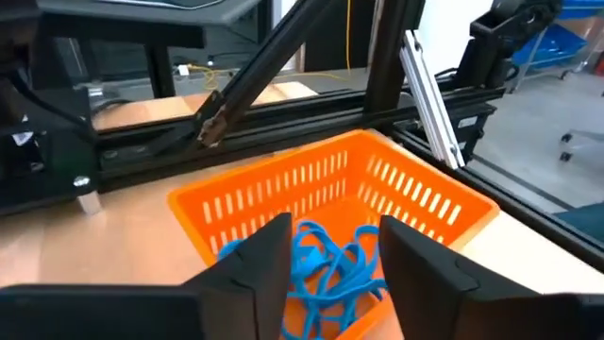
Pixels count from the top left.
In the left-right direction, the orange tray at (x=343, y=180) is displaced from the claw by 1.9 centimeters to the right.
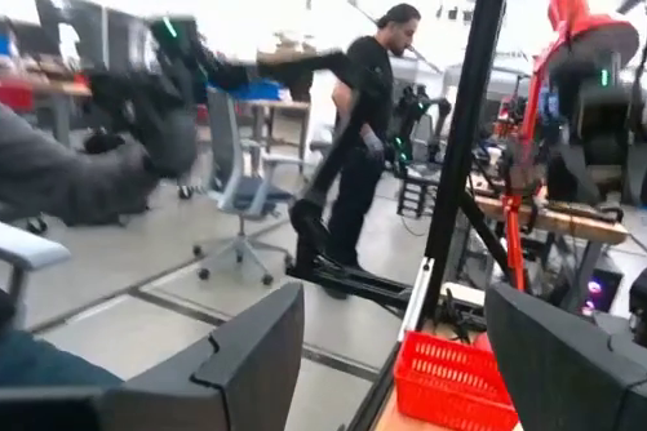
In the left-right direction, the red tray at (x=453, y=394) is displaced from the claw by 9.2 centimeters to the right.
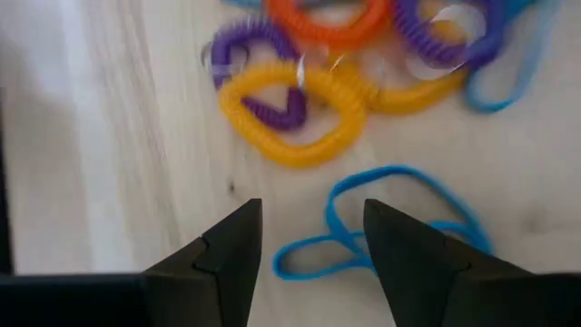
In the left-right direction, the yellow coil at (x=293, y=155) is displaced from the claw by 0.9 centimeters to the left.
